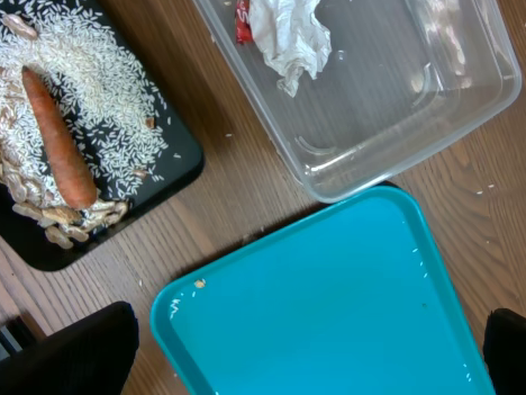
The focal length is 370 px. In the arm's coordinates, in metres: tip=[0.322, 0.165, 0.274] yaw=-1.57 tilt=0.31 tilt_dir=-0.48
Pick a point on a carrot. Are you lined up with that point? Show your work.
Carrot: pixel (70, 170)
Spot straight below the gripper: (271, 178)
Gap right in the image ≈ -0.173 m
Gap up in the image ≈ 0.012 m
Image right, in the arm's axes = (cos(yaw), sin(yaw)) = (cos(-1.57), sin(-1.57)) = (0.001, -1.000)
Image up, in the arm's axes = (-sin(yaw), cos(yaw)) = (1.000, 0.001)
Move = gap right * image right + gap up * image up = -0.173 * (0.001, -1.000) + 0.012 * (1.000, 0.001) = (0.012, 0.173) m
New position = tip + move = (0.322, 0.165) + (0.012, 0.173) = (0.334, 0.338) m
Length of the move = sqrt(0.012^2 + 0.173^2) = 0.173 m
Lined up (within 0.02 m)? 0.173 >= 0.02, so no
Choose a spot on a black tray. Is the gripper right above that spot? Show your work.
Black tray: pixel (43, 254)
Spot straight below the gripper: (271, 178)
Gap right in the image ≈ -0.212 m
Gap up in the image ≈ -0.068 m
Image right, in the arm's axes = (cos(yaw), sin(yaw)) = (cos(-1.57), sin(-1.57)) = (0.001, -1.000)
Image up, in the arm's axes = (-sin(yaw), cos(yaw)) = (1.000, 0.001)
Move = gap right * image right + gap up * image up = -0.212 * (0.001, -1.000) + (-0.068) * (1.000, 0.001) = (-0.068, 0.212) m
New position = tip + move = (0.322, 0.165) + (-0.068, 0.212) = (0.254, 0.377) m
Length of the move = sqrt((-0.068)^2 + 0.212^2) = 0.223 m
Lined up (within 0.02 m)? 0.223 >= 0.02, so no
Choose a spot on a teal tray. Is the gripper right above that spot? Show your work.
Teal tray: pixel (323, 314)
Spot straight below the gripper: (271, 178)
Gap right in the image ≈ 0.055 m
Gap up in the image ≈ -0.151 m
Image right, in the arm's axes = (cos(yaw), sin(yaw)) = (cos(-1.57), sin(-1.57)) = (0.001, -1.000)
Image up, in the arm's axes = (-sin(yaw), cos(yaw)) = (1.000, 0.001)
Move = gap right * image right + gap up * image up = 0.055 * (0.001, -1.000) + (-0.151) * (1.000, 0.001) = (-0.151, -0.055) m
New position = tip + move = (0.322, 0.165) + (-0.151, -0.055) = (0.171, 0.110) m
Length of the move = sqrt((-0.151)^2 + (-0.055)^2) = 0.161 m
Lined up (within 0.02 m)? 0.161 >= 0.02, so no
